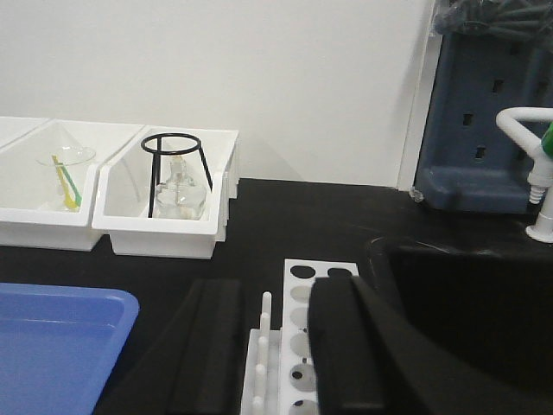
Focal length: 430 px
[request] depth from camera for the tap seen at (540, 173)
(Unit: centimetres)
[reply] about 44.4 centimetres
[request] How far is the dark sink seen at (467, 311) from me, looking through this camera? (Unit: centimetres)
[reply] about 61.3 centimetres
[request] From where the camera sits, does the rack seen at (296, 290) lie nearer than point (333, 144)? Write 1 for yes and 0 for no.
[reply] 1
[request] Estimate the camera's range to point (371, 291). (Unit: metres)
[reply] about 0.104 metres
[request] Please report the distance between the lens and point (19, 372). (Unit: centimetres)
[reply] about 39.3 centimetres
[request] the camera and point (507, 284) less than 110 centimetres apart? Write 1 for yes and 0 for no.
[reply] 1
